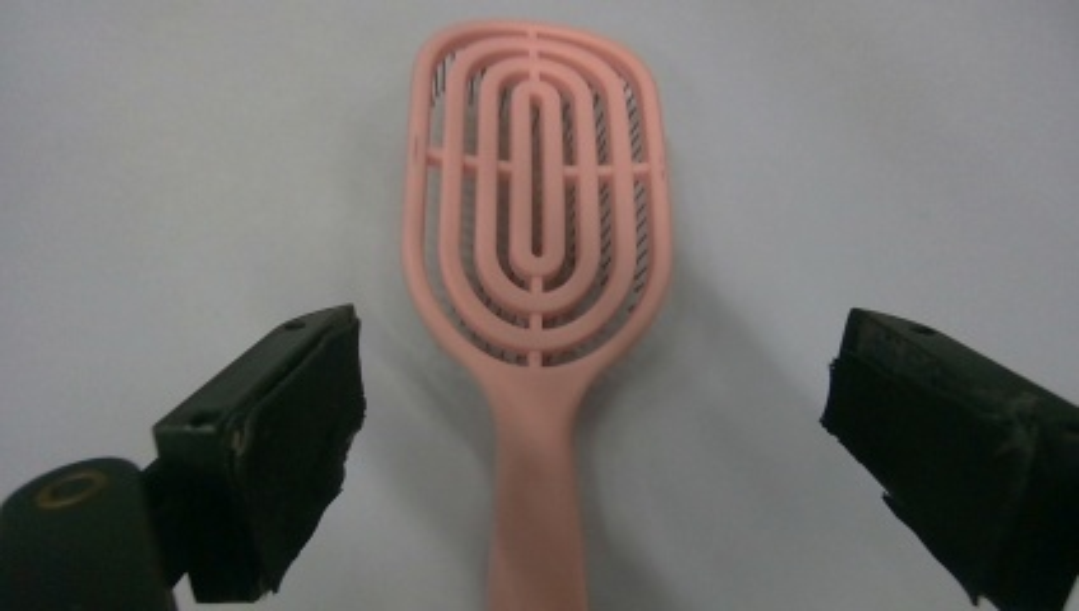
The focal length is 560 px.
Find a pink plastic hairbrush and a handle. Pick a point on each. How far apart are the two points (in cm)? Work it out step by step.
Pink plastic hairbrush: pixel (538, 210), depth ≈ 15.5 cm
Handle: pixel (538, 581), depth ≈ 13.2 cm
Gap in the image plane ≈ 9.3 cm
Depth gap = 15.5 − 13.2 = 2.3 cm
Total distance = √(gap in the image plane² + depth gap²) = √(9.3² + 2.3²) = 9.6 cm
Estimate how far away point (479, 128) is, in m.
0.16
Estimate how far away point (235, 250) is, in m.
0.17
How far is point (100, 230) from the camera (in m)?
0.17
